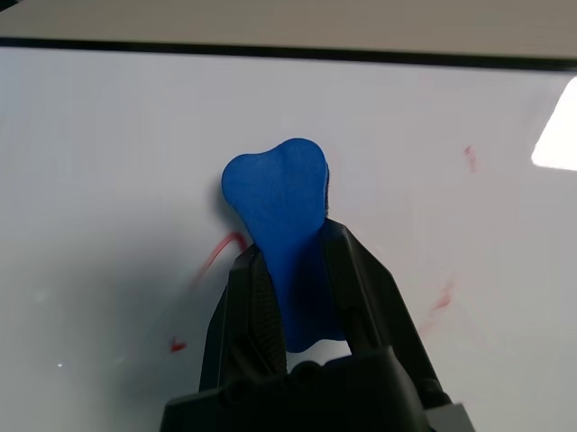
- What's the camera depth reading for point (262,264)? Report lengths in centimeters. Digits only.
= 12.0
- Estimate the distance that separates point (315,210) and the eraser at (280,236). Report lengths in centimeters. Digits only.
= 1.5
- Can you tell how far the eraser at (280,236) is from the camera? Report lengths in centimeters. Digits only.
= 12.4
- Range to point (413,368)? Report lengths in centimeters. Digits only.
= 7.4
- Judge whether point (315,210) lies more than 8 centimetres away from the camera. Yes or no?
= yes
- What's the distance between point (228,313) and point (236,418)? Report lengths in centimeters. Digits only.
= 3.1
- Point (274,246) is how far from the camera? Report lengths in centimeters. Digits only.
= 12.4
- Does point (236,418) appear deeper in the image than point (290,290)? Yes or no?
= no
